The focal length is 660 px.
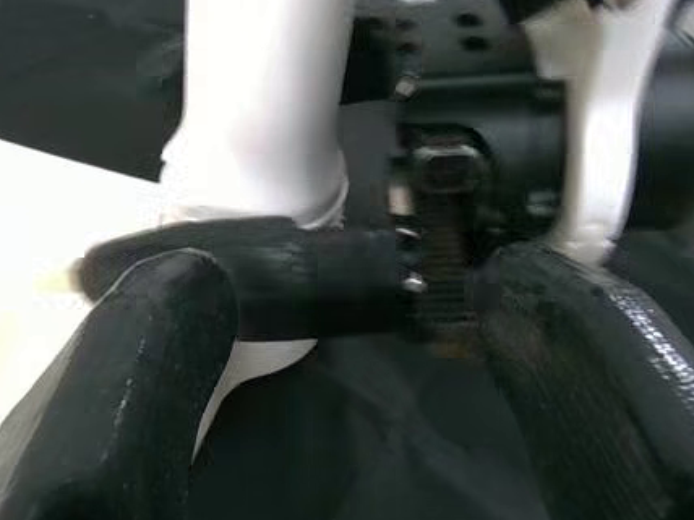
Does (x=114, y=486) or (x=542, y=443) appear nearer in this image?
(x=114, y=486)

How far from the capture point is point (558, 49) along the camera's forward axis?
12.3 cm

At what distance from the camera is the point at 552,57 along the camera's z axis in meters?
0.126

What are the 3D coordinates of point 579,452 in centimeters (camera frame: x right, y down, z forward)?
(2.5, 2.0, 7.3)

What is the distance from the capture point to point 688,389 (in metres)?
0.064

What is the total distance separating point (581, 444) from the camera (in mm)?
73

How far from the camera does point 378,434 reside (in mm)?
198

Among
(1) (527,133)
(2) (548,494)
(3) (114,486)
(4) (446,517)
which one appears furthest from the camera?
(4) (446,517)

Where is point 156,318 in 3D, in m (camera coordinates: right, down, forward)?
(-0.021, 0.007, 0.073)

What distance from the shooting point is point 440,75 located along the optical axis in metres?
0.128

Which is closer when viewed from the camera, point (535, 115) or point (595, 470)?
point (595, 470)

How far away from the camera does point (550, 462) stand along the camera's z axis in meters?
0.079

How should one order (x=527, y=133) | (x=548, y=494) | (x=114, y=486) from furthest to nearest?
(x=527, y=133) → (x=548, y=494) → (x=114, y=486)

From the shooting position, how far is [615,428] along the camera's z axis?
0.218 feet

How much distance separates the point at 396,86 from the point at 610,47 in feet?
0.130

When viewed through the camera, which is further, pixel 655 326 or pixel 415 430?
pixel 415 430

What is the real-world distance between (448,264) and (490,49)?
0.145ft

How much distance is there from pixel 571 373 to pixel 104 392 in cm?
4.9

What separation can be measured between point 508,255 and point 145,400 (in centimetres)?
5.7

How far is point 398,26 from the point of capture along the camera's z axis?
14.2 centimetres

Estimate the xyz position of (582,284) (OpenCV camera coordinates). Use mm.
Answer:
(27, 3, 79)

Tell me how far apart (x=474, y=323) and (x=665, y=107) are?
0.061 m

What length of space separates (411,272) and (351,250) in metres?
0.012
